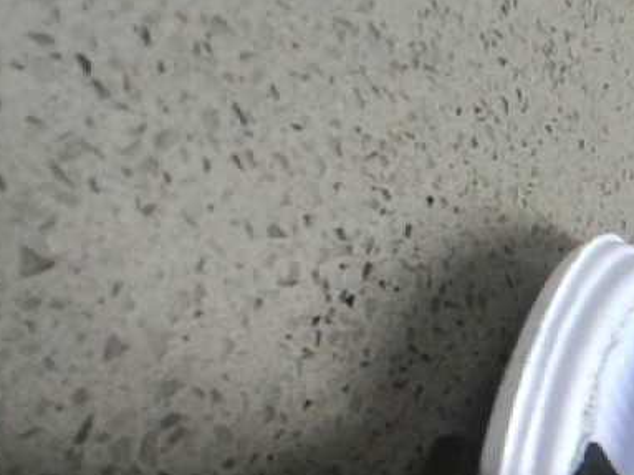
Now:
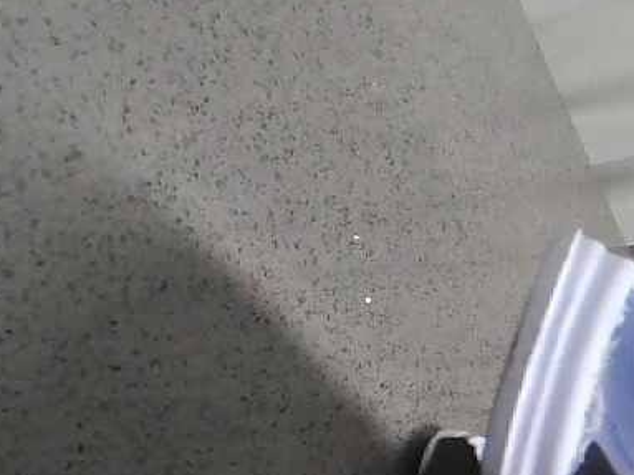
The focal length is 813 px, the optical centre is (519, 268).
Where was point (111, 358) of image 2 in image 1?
out of view
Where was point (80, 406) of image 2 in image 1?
out of view
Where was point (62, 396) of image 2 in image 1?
out of view
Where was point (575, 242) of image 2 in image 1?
moved
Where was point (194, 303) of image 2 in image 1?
out of view
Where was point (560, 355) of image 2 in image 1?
moved
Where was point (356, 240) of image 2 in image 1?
out of view
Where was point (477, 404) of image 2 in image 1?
out of view
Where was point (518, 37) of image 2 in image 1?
out of view
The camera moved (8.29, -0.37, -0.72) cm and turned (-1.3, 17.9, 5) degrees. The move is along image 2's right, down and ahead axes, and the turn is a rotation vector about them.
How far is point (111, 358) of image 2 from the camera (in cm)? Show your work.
Same point in image 1: out of view, so can't triangulate
Depth ≈ 22.4 cm
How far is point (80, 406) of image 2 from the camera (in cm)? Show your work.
Same point in image 1: out of view, so can't triangulate
Depth ≈ 21.3 cm
